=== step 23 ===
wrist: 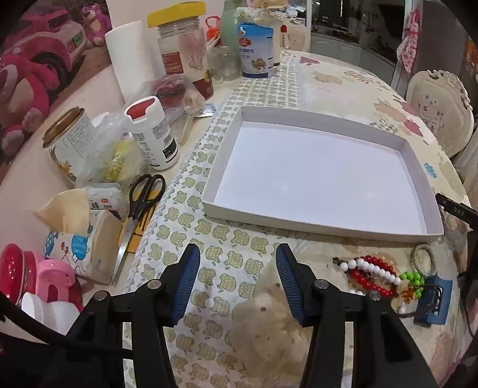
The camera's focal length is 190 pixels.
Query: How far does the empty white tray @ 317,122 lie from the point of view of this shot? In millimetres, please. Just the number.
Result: 299
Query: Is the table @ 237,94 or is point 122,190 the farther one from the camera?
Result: table @ 237,94
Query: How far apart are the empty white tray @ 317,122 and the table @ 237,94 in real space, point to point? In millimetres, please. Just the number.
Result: 214
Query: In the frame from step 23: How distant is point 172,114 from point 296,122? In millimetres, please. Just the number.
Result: 226
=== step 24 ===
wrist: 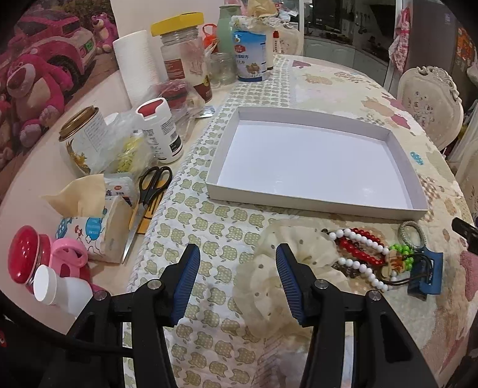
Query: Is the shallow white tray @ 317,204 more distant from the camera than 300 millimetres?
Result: no
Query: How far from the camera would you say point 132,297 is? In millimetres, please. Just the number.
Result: 68
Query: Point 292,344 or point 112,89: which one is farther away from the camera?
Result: point 112,89
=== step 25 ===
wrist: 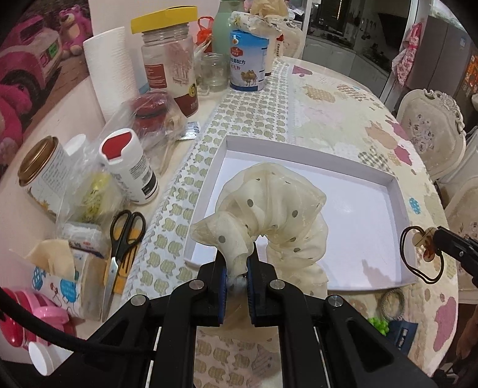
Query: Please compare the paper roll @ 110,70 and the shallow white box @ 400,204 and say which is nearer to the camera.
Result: paper roll
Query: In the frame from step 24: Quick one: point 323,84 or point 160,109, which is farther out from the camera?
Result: point 323,84
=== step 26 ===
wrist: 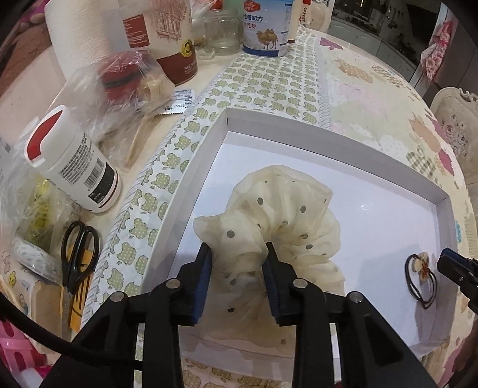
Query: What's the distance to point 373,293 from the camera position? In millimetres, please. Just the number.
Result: 124
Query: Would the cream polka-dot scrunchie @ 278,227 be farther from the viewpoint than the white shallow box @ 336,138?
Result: no
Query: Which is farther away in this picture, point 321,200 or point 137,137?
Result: point 137,137
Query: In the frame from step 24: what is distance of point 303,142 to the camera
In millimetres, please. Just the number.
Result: 314
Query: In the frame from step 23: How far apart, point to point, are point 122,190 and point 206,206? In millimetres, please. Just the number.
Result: 145
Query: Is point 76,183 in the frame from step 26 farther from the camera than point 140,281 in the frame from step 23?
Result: no
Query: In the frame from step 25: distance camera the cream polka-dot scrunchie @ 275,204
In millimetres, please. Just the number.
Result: 106
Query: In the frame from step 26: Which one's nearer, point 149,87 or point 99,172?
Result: point 99,172
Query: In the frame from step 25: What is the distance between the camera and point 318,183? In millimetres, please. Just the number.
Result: 290
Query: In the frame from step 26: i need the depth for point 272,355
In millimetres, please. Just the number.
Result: 106
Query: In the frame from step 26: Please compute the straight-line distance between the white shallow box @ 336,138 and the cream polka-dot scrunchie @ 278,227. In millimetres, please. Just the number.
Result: 126
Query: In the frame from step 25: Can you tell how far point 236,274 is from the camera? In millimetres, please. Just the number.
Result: 91
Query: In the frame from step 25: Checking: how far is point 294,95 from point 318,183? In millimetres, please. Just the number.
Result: 319
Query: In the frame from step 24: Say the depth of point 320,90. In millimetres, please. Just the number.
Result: 466
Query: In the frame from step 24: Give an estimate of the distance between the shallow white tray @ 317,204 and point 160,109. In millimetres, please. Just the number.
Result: 253
